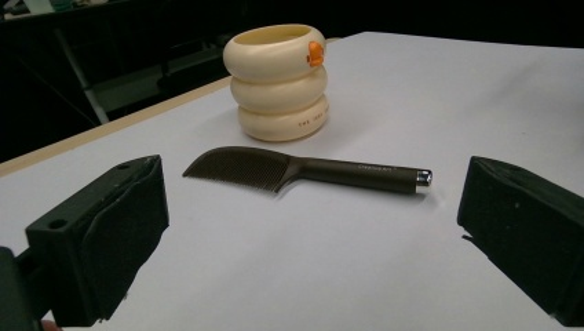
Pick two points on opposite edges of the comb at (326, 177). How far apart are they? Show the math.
Physical span: about 20.5 cm
Edges: (193, 161), (415, 189)
Span in the image = sqrt((415 - 193)^2 + (189 - 161)^2) = 224 px
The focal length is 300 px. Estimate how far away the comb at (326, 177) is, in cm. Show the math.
Distance from the camera = focal length * physical span / span in the image = 300 * 20.5 / 224 = 27.5 cm
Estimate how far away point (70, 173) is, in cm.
31.4
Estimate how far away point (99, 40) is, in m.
1.553
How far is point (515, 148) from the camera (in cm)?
26.6
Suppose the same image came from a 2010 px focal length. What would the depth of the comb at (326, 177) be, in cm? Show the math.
Distance from the camera = focal length * physical span / span in the image = 2010 * 20.5 / 224 = 184.0 cm
